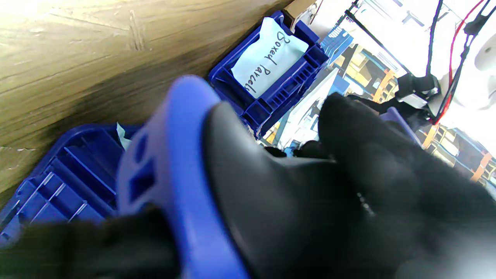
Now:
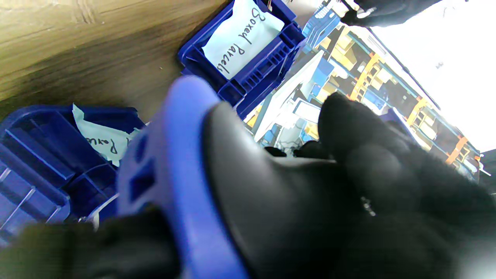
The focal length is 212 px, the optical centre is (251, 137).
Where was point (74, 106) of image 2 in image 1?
[118, 125]
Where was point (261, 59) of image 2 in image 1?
[287, 78]
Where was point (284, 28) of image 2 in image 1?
[308, 49]
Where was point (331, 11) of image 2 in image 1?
[344, 31]
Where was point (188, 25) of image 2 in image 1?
[219, 48]
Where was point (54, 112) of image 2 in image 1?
[102, 131]
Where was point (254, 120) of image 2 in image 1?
[273, 137]
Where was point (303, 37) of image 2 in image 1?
[326, 57]
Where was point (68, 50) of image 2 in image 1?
[119, 74]
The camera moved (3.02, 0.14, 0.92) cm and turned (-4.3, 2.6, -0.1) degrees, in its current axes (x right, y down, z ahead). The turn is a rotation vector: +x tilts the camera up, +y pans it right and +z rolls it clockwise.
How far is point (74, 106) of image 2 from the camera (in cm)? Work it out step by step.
Same point in image 1: (118, 125)
Lens distortion: small
Corrected for the turn = (118, 125) rotated by (4.3, -2.6, 0.1) degrees = (103, 108)
Shift in x = 103 - 74 = 29 px
Pixels from centre = 103 - 251 = -148 px
Depth = (focal length * move right - pixels from centre * move ahead) / shift = (212 * 3.02 - (-148) * 0.92) / 29 = (640.24 - (-136.16)) / 29 = 776.4 / 29 = 26.8 cm
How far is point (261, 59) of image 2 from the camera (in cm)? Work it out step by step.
Same point in image 1: (287, 78)
Lens distortion: small
Corrected for the turn = (287, 78) rotated by (4.3, -2.6, 0.1) degrees = (278, 61)
Shift in x = 278 - 261 = 17 px
Pixels from centre = 278 - 251 = 27 px
Depth = (focal length * move right - pixels from centre * move ahead) / shift = (212 * 3.02 - 27 * 0.92) / 17 = (640.24 - 24.84) / 17 = 615.4 / 17 = 36.2 cm
